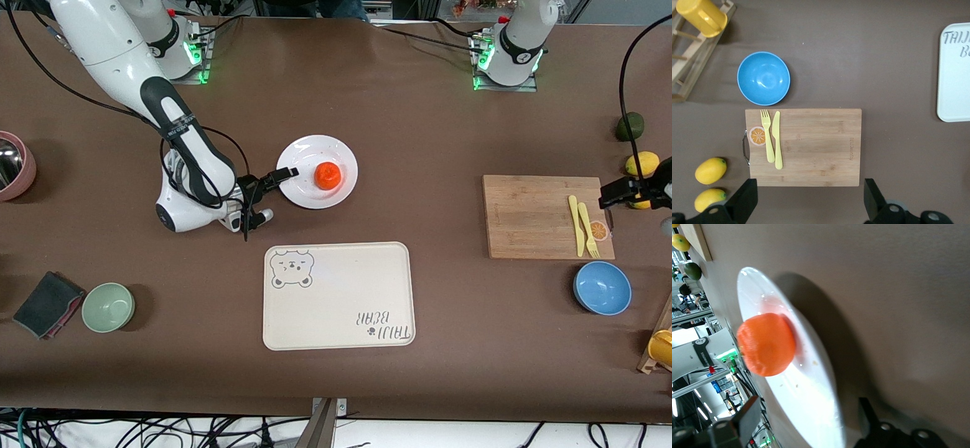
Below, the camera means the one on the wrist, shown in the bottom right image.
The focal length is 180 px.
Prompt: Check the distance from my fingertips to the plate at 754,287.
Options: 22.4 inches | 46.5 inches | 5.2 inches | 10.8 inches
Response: 5.2 inches

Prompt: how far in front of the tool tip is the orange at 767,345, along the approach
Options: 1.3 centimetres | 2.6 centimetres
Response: 2.6 centimetres

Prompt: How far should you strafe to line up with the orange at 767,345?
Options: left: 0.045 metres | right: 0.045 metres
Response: left: 0.045 metres

